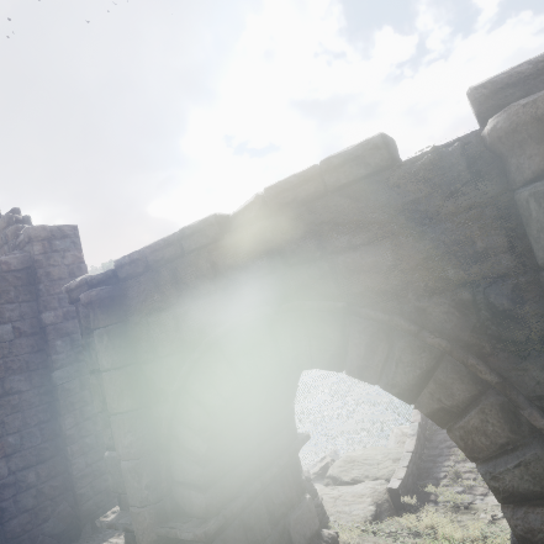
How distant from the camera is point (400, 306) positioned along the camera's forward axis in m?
3.79

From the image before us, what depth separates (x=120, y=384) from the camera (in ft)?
18.3

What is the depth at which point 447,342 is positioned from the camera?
11.5 feet

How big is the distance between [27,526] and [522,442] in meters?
9.76

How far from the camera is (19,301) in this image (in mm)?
9228

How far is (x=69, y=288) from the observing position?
6.39m

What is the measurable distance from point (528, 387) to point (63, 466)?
32.2 feet

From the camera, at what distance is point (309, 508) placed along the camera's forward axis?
715cm

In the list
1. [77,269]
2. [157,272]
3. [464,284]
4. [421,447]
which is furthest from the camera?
[421,447]

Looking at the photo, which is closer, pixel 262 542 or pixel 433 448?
pixel 262 542

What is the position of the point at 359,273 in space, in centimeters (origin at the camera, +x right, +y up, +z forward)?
(85, -1, 396)

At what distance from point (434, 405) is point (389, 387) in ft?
1.33

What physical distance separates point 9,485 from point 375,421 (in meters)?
18.6

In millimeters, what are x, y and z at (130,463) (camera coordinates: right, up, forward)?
(-2004, -2678, 5474)

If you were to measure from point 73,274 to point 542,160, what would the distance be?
33.5 ft

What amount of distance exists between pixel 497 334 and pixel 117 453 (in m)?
5.12

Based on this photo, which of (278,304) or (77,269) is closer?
(278,304)

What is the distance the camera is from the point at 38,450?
883 cm

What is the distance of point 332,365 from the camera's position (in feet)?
13.6

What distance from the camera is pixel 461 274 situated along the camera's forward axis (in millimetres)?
3513

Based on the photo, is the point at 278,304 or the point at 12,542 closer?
the point at 278,304

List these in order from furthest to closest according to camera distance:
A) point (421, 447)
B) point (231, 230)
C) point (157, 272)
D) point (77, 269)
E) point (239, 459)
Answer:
point (421, 447), point (77, 269), point (239, 459), point (157, 272), point (231, 230)

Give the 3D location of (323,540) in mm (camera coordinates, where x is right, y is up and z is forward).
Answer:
(883, -4729, 7139)
